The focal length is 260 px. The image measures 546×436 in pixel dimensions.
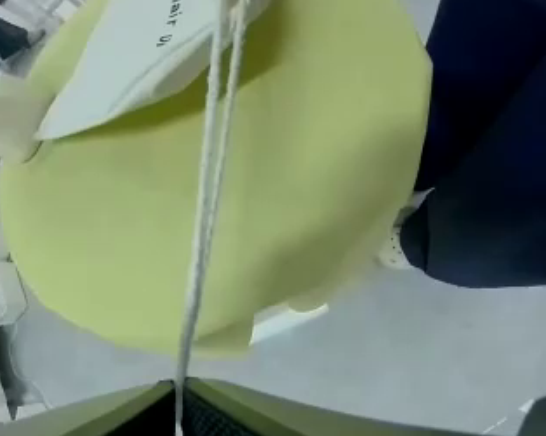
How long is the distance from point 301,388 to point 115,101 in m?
0.85

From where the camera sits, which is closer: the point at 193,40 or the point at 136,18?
the point at 193,40

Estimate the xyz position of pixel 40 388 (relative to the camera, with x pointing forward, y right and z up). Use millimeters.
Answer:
(835, -1162, -911)

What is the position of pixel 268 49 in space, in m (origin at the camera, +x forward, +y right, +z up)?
(0.182, 0.003, 0.121)

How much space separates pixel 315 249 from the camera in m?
0.16

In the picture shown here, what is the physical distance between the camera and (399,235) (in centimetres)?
78.8

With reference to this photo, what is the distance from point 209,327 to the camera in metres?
0.16

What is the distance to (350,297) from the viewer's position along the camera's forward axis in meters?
0.77

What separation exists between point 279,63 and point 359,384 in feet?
2.71

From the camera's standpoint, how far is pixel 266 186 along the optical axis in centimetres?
16.5

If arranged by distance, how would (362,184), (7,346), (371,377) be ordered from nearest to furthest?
(362,184) < (371,377) < (7,346)

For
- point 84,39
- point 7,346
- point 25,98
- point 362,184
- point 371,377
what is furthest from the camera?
point 7,346

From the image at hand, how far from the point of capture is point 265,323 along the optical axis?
0.79 m

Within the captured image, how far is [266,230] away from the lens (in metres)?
0.16

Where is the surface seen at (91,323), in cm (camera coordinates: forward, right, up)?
(17.0, -14.6, -8.8)

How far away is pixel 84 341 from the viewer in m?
0.89

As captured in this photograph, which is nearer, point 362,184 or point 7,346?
point 362,184

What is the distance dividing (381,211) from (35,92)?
0.36 metres

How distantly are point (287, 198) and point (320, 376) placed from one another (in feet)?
2.46

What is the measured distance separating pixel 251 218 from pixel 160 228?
6.7cm

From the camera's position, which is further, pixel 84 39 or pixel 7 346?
pixel 7 346

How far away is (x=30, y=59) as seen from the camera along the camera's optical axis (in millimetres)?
1494

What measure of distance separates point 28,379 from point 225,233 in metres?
1.69
